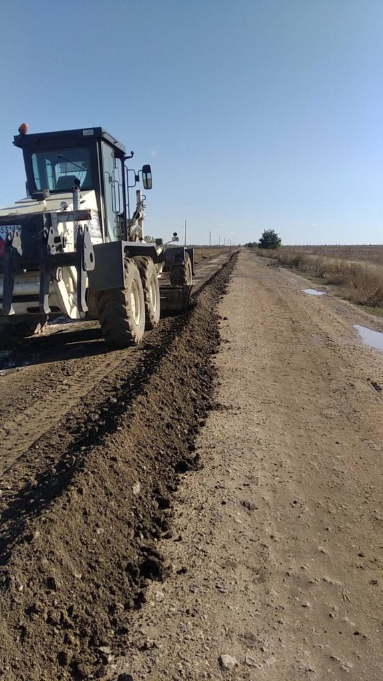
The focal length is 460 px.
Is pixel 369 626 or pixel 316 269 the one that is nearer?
pixel 369 626

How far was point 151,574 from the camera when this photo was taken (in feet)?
8.69

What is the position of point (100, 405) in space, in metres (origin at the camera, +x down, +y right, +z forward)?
(0.69, -0.97, 4.93)

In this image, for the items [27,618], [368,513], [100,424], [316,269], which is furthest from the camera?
[316,269]

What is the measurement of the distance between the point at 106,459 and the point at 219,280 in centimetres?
1784

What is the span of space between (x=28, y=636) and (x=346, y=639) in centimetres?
152

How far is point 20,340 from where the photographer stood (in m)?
8.46

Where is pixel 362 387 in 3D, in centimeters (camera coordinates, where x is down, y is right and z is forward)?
(61, 222, 604)

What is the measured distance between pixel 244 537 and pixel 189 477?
0.81 m

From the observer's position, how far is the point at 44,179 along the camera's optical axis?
805 cm

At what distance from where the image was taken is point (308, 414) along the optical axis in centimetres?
509

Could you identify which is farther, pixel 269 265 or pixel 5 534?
pixel 269 265

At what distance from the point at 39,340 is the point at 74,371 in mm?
2495

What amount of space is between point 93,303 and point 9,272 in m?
1.45

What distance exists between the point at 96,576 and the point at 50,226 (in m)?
4.84

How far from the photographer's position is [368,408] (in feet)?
17.3

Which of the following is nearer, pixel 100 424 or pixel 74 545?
pixel 74 545

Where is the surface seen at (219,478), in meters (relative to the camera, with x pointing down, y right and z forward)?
(1.10, 0.23, 3.69)

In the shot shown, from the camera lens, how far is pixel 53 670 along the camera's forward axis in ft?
6.59

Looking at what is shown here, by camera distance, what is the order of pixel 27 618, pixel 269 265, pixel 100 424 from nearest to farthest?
pixel 27 618
pixel 100 424
pixel 269 265

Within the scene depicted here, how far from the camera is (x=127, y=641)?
220 cm

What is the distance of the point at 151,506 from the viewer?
10.7 feet

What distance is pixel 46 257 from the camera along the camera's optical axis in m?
6.03
